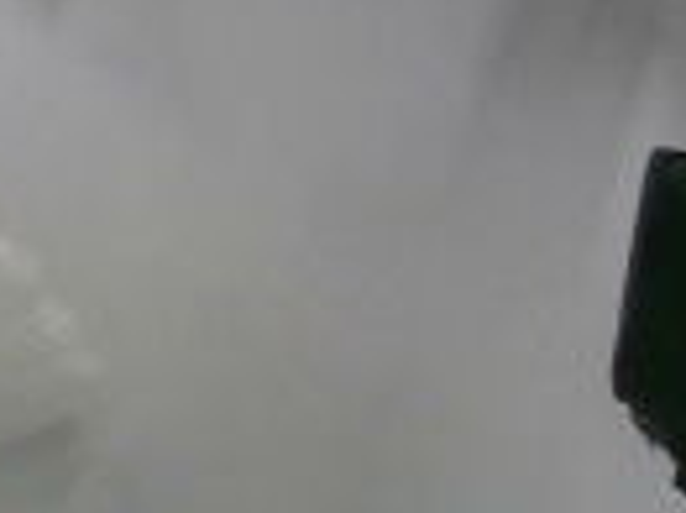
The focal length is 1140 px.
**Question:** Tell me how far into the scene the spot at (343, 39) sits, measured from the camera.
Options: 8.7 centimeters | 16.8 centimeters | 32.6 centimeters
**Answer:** 32.6 centimeters

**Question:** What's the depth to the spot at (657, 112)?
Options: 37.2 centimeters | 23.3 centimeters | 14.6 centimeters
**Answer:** 37.2 centimeters

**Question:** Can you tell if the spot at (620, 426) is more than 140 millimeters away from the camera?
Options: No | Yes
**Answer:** Yes

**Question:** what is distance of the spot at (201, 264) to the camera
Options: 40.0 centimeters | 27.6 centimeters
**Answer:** 27.6 centimeters

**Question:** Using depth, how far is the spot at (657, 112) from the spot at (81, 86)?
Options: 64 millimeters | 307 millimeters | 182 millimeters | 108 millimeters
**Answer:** 182 millimeters

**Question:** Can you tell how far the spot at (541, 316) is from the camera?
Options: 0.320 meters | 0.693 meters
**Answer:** 0.320 meters

